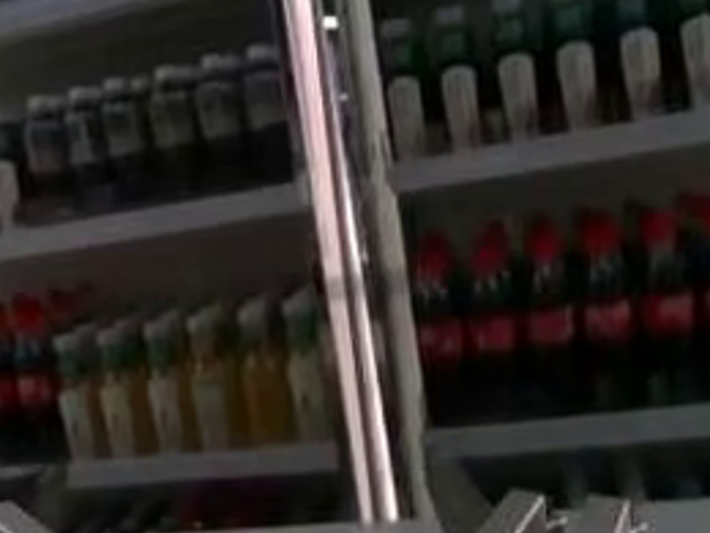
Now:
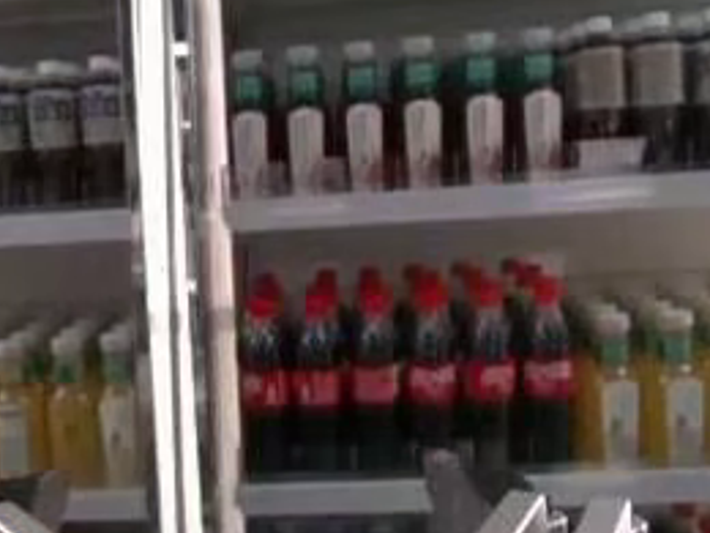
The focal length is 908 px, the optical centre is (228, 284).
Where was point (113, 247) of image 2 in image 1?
[289, 220]
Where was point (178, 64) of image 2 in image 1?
[330, 41]
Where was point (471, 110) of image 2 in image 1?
[624, 47]
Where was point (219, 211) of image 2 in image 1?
[383, 176]
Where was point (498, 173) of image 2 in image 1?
[659, 106]
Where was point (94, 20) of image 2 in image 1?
[249, 12]
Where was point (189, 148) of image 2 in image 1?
[349, 119]
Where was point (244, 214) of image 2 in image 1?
[405, 176]
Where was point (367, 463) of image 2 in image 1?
[549, 403]
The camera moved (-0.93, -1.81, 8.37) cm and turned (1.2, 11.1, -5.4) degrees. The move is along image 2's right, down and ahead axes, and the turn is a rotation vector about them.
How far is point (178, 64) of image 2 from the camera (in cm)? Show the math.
Match in image 1: (330, 41)
Lens distortion: small
Corrected for the turn = (330, 41) rotated by (-1.2, -11.1, 5.4) degrees = (175, 65)
Disparity in x = 175 − 178 = -3 px, too small to triangulate
Depth by eye ≈ 106.6 cm
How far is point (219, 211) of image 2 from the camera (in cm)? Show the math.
Match in image 1: (383, 176)
Lens distortion: small
Corrected for the turn = (383, 176) rotated by (-1.2, -11.1, 5.4) degrees = (214, 203)
Disparity in y = 203 − 211 = -8 px, too small to triangulate
Depth by eye ≈ 114.3 cm
